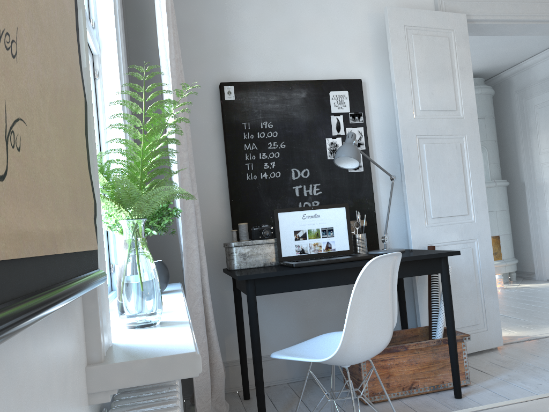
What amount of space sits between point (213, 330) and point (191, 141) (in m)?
0.90

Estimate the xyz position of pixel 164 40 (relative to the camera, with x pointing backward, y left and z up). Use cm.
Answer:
(-222, 51, 81)

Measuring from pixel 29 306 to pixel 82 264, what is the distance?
28 cm

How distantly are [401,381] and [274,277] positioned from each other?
0.92 metres

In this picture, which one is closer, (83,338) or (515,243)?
(83,338)

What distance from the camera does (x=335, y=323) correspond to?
309cm

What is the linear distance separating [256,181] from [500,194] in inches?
174

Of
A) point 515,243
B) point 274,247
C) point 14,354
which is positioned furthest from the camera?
point 515,243

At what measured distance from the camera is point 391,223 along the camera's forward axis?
3218 mm

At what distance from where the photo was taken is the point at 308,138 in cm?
307

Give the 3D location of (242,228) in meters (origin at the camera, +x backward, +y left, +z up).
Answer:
(-2.72, 0.18, -0.08)

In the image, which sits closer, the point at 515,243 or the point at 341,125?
the point at 341,125

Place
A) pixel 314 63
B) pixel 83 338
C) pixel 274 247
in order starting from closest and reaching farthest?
pixel 83 338, pixel 274 247, pixel 314 63

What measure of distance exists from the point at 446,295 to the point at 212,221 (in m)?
1.43

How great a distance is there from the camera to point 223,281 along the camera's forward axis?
9.71ft

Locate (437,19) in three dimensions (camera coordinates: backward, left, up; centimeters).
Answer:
(-325, -112, 134)

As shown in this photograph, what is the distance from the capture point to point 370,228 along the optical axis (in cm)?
312

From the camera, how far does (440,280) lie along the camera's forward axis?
10.2 ft

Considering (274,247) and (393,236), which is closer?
(274,247)

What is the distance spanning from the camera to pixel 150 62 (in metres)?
2.94

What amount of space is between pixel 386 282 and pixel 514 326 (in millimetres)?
2599

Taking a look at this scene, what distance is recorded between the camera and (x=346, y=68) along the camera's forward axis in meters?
3.21

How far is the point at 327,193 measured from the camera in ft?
10.1
